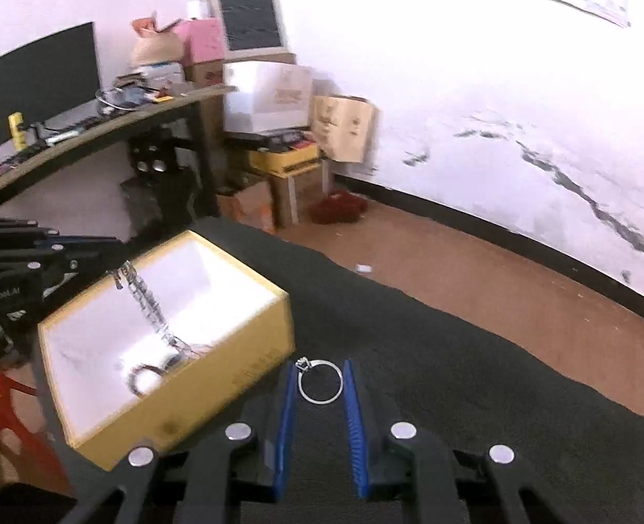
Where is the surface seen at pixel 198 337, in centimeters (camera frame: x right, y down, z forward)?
(-19.3, 11.4, 45.8)

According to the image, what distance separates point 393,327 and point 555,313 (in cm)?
105.1

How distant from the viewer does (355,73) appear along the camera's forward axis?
146.9 cm

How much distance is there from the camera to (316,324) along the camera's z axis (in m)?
0.48

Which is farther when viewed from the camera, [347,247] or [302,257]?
[347,247]

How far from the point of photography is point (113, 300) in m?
0.43

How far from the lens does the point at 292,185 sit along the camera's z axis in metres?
1.48

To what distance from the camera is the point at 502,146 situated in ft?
3.95

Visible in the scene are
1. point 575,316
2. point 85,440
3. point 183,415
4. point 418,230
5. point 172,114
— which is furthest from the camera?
point 418,230

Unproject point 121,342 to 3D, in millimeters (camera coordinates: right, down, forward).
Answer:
(-339, 127, 446)

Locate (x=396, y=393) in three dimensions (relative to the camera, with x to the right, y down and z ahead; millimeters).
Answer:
(97, 167, 376)

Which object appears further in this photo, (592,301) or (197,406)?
(592,301)

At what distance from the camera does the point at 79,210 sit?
44.53 inches

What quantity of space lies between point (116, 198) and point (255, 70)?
85.9 cm

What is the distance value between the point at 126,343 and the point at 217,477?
49.8cm

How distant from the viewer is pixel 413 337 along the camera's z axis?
0.45 metres

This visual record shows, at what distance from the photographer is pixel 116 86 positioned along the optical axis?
870 mm

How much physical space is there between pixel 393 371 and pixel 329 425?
0.12 metres

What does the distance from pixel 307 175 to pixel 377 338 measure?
119.9cm

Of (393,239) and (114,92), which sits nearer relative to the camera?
(114,92)

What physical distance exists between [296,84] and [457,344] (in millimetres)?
1395

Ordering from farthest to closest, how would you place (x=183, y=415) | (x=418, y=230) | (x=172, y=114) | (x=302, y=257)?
(x=418, y=230) → (x=172, y=114) → (x=302, y=257) → (x=183, y=415)

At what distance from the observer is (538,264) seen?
1314 millimetres
